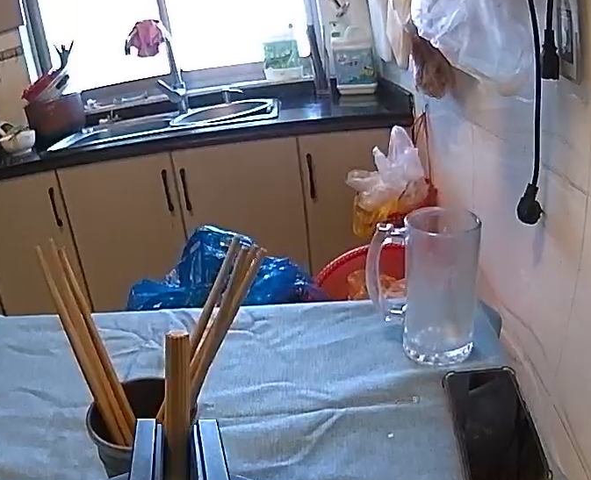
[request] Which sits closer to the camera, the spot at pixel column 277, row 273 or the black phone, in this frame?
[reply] The black phone.
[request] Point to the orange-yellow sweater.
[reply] Not in frame.
